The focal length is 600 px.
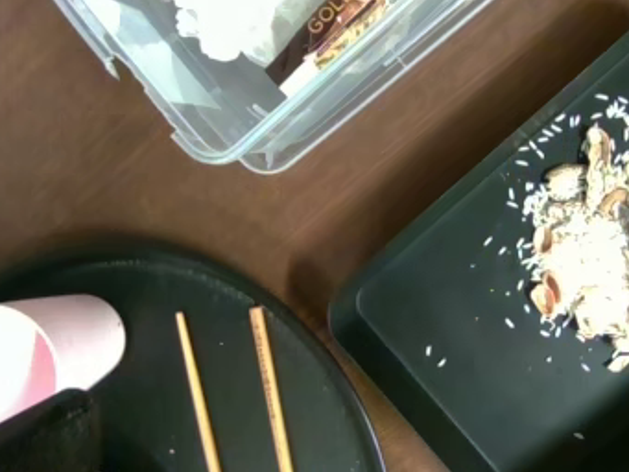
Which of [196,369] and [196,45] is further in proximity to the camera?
[196,369]

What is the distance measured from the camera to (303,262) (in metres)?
0.39

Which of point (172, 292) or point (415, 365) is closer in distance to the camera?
point (415, 365)

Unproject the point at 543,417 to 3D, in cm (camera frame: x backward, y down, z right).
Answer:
(-36.1, 11.2, 14.1)

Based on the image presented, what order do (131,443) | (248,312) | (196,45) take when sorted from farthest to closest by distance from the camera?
1. (131,443)
2. (248,312)
3. (196,45)

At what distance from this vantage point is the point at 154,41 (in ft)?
1.18

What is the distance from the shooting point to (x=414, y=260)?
14.69 inches

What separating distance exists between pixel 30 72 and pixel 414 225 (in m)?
0.29

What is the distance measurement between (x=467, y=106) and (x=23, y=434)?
0.32m

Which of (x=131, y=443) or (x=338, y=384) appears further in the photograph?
(x=131, y=443)

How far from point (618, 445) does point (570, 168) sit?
0.553 ft

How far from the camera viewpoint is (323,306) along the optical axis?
0.39 m

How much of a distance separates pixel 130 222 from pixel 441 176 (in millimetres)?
214

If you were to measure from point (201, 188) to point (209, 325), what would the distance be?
9.0cm

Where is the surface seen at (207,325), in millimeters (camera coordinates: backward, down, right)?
(-408, 59, -69)

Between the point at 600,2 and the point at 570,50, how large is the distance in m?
0.03

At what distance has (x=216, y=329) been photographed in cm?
40.7

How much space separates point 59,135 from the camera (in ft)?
1.43

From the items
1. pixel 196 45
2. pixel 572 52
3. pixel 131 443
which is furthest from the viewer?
pixel 131 443

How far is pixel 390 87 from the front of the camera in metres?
0.37

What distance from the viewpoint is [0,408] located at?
377 millimetres

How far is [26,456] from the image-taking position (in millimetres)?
82

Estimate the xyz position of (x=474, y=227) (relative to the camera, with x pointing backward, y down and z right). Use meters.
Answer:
(-0.361, -0.005, 0.099)
